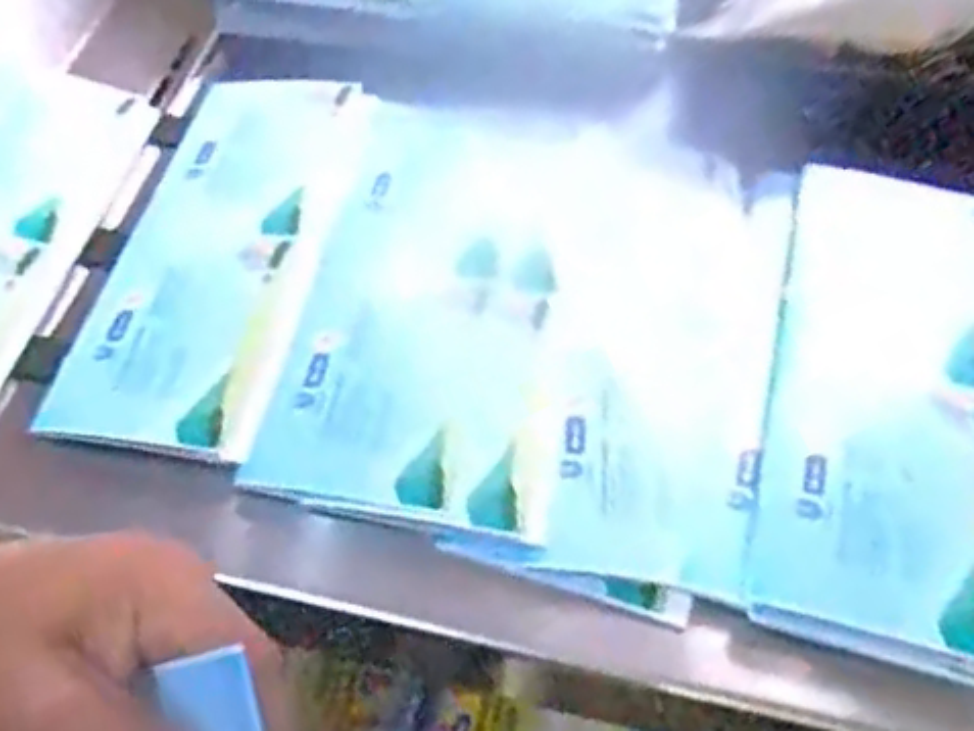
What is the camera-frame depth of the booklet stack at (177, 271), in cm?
69.5
